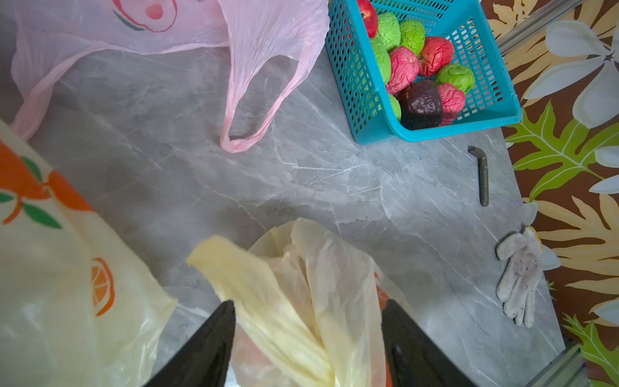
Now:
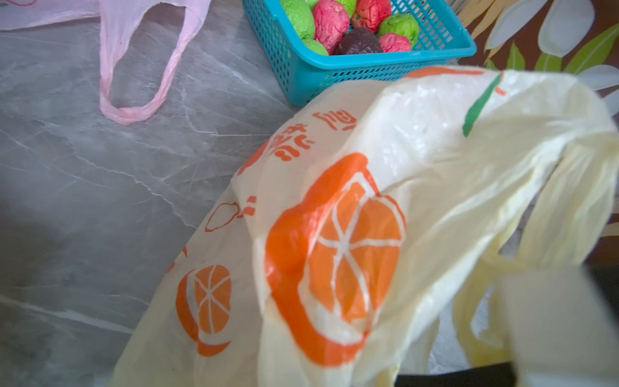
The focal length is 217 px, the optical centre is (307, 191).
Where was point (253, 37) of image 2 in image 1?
[329, 69]
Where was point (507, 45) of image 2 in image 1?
[543, 101]
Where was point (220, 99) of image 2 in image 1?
[300, 132]
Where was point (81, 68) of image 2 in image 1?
[196, 94]
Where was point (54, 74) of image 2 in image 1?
[176, 98]
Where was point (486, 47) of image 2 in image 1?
[524, 97]
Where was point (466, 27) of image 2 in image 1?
[509, 71]
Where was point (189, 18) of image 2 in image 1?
[299, 70]
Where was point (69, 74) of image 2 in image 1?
[188, 99]
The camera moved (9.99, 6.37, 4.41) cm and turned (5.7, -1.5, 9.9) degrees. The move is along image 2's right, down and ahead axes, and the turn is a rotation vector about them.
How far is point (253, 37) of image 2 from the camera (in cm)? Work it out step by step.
In image 1: (329, 69)
Lens distortion: small, but non-square pixels can throw off triangulation
Estimated depth: about 33.7 cm
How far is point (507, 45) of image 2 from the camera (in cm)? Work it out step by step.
In image 1: (543, 101)
Lens distortion: small, but non-square pixels can throw off triangulation
Estimated depth: about 51.8 cm
